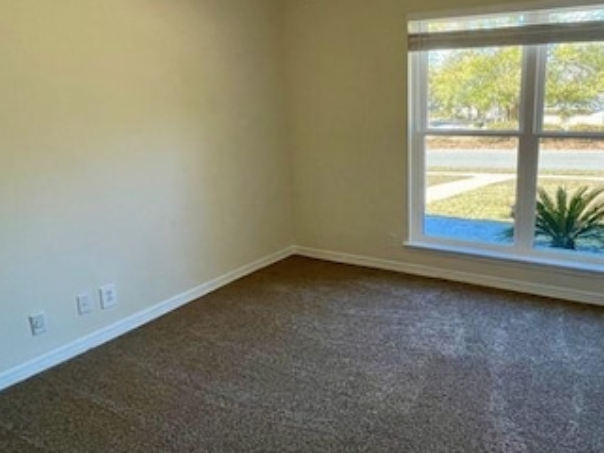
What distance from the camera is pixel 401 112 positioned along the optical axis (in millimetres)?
3514

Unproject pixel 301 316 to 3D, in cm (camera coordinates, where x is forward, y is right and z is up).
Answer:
(323, 3, -59)

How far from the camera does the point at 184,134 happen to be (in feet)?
11.3

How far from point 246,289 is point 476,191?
75.8 inches

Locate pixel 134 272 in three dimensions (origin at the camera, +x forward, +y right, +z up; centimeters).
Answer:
(330, -101, -28)

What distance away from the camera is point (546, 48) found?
2829mm

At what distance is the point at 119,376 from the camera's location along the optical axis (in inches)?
109

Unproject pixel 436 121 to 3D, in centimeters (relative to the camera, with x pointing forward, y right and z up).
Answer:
(349, 107, 82)

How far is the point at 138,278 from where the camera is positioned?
10.9ft

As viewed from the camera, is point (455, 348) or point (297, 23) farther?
point (297, 23)

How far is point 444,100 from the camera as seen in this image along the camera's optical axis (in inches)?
134

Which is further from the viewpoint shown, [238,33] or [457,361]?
[238,33]

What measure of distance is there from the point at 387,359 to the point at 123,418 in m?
1.30

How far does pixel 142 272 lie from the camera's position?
3341mm

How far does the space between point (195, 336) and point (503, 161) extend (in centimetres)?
240

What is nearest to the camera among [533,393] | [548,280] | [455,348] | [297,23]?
[533,393]

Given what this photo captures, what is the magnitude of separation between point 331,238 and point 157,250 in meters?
1.47

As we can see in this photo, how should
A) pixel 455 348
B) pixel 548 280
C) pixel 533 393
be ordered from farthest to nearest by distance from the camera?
pixel 548 280 → pixel 455 348 → pixel 533 393

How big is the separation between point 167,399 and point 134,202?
4.24 feet

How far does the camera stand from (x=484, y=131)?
3242mm

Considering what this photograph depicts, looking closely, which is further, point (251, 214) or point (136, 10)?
point (251, 214)

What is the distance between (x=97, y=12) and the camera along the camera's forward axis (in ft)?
9.34

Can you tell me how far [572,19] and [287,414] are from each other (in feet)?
9.34
